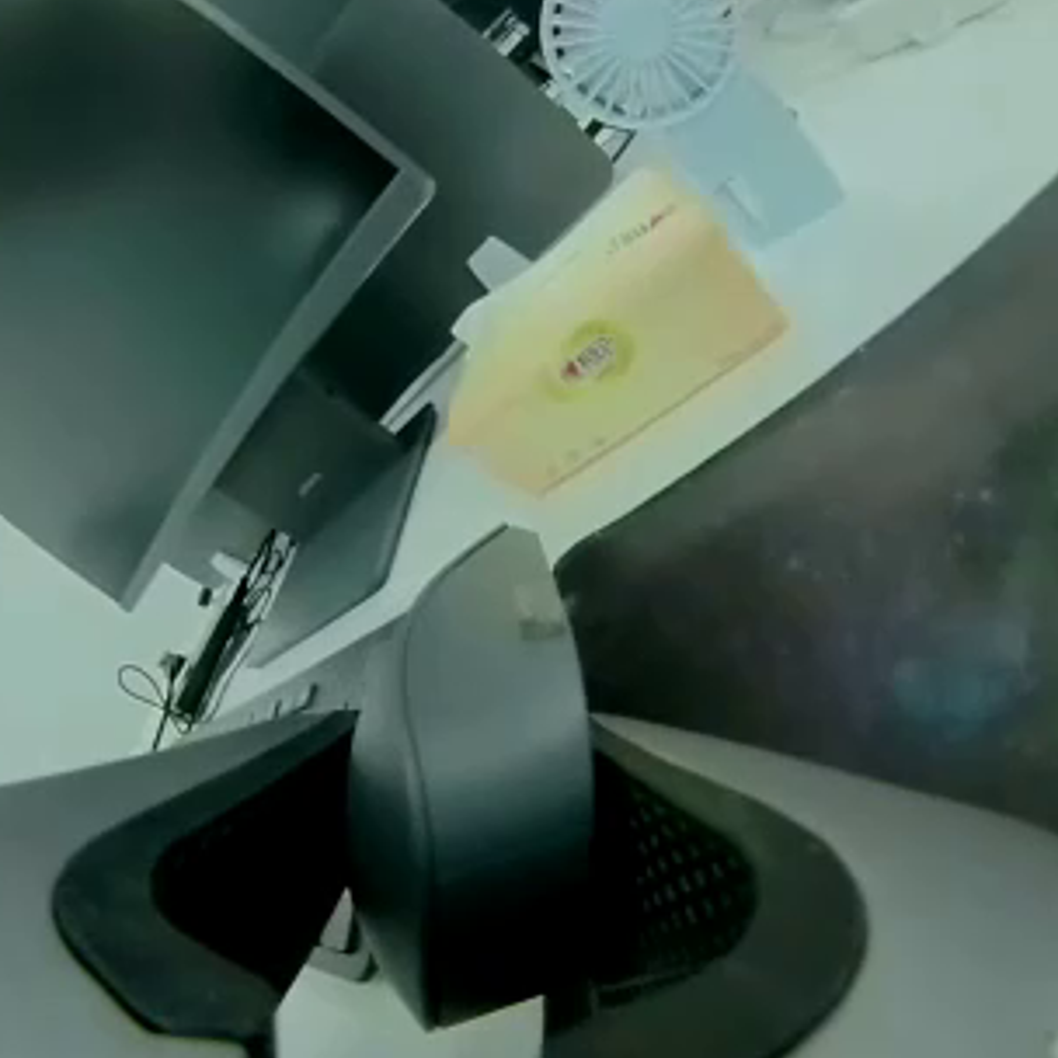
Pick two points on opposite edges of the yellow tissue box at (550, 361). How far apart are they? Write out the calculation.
Actual size ≈ 12.1 cm
Edge pixels: (443, 436), (729, 238)
Apparent size = √((729 - 443)² + (436 - 238)²) = 348 px
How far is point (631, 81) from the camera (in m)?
0.160
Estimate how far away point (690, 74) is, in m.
0.151
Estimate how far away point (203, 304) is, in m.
0.261
